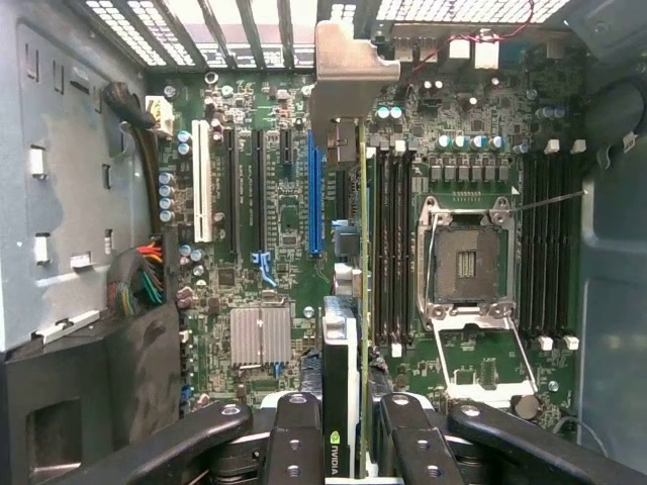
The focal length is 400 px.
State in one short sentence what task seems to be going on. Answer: A gripper is holding a graphics card over a computer's motherboard, seemingly to install or remove it.
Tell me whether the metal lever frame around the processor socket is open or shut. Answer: Open
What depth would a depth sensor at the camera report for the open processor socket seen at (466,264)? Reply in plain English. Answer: 30.6 centimetres from the camera.
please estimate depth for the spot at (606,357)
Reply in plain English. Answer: 28.5 centimetres, roughly.
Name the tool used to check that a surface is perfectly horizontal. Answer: A spirit level
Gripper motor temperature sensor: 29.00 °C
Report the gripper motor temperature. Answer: 29.00 °C
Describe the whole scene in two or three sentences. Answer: The view looks down into an open computer case with a green circuit board full of slots, chips and connectors. Black gripper fingers at the bottom hold a graphics card edge-on over the middle of the board. Bare metal case walls and some bundled cables can be seen at the sides.
